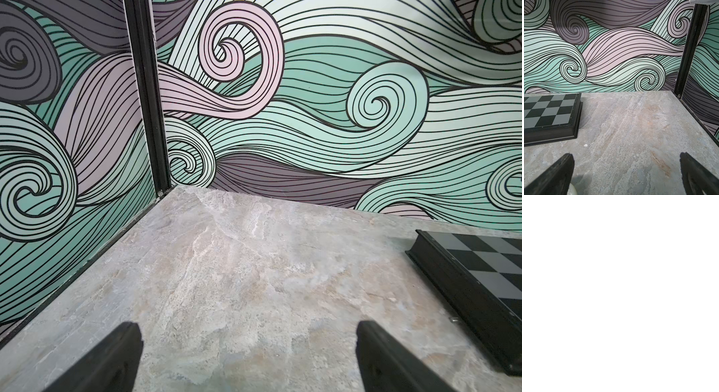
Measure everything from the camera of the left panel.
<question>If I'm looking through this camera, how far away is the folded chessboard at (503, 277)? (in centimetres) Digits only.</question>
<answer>26.5</answer>
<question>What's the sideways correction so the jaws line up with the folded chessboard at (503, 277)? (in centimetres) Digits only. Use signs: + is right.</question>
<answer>30.4</answer>
